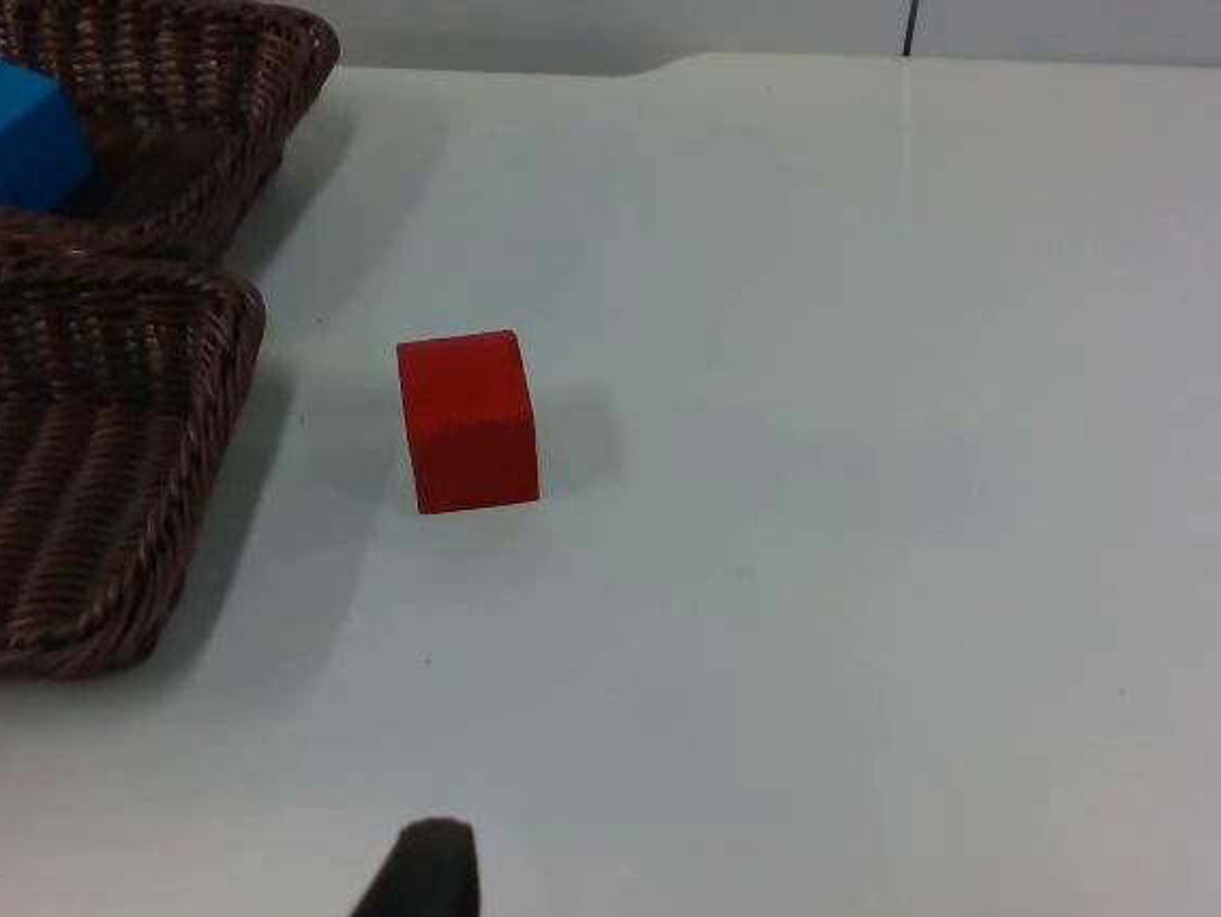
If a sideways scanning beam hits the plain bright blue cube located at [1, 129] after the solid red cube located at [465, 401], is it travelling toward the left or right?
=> left
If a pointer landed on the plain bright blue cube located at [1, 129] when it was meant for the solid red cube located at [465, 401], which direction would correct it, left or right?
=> right
